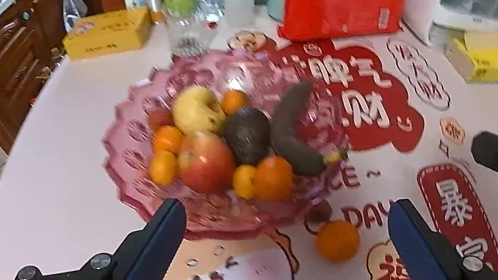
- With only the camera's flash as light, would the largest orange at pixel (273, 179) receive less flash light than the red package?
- no
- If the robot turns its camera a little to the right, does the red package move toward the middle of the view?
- yes
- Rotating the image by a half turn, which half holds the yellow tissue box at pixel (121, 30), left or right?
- right
